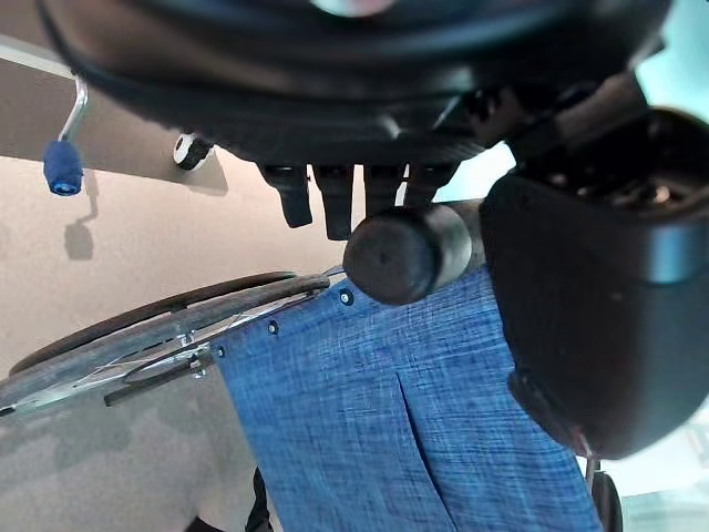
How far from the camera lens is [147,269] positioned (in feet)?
2.002

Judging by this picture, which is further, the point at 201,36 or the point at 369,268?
the point at 369,268

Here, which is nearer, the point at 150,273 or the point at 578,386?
the point at 578,386

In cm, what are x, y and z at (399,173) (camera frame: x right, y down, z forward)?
(0.9, -3.2, 10.2)

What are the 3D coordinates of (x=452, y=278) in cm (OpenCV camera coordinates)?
(2.3, 0.0, 9.5)

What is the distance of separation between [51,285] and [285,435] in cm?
49.5

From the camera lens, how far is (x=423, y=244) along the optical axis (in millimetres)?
83

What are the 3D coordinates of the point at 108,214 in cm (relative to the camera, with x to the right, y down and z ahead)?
(-45.4, -10.9, 57.7)

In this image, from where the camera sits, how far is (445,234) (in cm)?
8.9

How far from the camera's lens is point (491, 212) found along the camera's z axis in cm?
6.4

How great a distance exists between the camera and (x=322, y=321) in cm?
24.7

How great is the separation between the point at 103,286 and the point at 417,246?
0.665 metres

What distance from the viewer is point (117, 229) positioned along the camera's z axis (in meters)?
0.584

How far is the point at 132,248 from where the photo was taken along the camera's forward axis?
595 millimetres

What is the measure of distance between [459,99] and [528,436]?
168mm

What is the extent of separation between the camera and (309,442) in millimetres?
272

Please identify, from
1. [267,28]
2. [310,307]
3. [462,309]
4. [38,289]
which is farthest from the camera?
[38,289]

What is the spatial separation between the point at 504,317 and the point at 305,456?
26.3 centimetres

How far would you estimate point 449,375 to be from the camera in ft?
0.622

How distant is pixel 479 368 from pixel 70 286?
2.119ft

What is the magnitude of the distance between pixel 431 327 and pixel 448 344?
0.013 m

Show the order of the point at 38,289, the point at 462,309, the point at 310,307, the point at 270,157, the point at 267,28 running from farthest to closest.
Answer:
the point at 38,289
the point at 310,307
the point at 462,309
the point at 270,157
the point at 267,28

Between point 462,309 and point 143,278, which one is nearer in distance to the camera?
point 462,309
